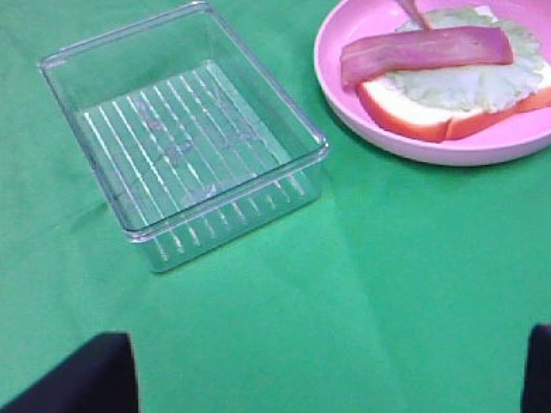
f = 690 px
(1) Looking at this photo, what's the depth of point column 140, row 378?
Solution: approximately 39.5 centimetres
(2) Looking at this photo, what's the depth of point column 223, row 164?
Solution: approximately 49.2 centimetres
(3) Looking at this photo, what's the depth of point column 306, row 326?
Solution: approximately 40.4 centimetres
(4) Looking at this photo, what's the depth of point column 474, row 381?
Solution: approximately 37.2 centimetres
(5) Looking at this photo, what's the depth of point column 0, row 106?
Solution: approximately 55.5 centimetres
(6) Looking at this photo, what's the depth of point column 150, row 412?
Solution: approximately 38.1 centimetres
